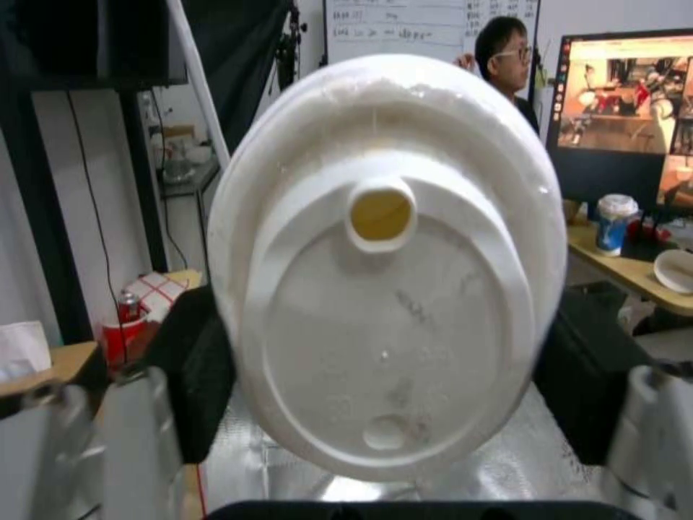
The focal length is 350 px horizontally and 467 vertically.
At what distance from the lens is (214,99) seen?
103.5 centimetres

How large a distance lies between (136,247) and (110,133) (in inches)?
11.03

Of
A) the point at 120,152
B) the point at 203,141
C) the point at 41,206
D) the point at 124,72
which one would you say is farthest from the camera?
the point at 203,141

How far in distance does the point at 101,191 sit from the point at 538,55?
2.775 m

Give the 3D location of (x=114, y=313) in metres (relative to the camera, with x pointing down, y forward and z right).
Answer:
(0.119, 1.002, -0.675)

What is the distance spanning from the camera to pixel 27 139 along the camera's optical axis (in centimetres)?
62.7

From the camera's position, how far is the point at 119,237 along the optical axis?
103.0 centimetres

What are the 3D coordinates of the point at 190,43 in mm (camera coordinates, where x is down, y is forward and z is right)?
(-437, 938, -424)

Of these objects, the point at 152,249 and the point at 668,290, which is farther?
the point at 152,249

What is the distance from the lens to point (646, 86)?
1.052 m

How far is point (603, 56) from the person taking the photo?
42.39 inches

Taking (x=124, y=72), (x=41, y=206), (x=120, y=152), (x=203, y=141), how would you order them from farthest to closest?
1. (x=203, y=141)
2. (x=120, y=152)
3. (x=124, y=72)
4. (x=41, y=206)

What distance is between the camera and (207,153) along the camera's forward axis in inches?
83.01

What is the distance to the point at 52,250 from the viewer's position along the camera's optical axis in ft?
2.282

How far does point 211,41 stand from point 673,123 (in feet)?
4.513

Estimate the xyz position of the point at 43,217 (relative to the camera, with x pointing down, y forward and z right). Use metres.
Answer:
(-0.060, 0.670, -0.589)

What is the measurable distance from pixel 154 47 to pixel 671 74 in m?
1.519

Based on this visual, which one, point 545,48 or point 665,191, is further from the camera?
point 545,48

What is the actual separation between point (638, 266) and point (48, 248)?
5.041 ft

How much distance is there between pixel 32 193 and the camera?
2.134 feet

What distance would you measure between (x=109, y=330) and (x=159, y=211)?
0.394m

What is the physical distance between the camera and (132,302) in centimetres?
103.6

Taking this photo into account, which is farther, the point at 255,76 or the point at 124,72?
the point at 255,76
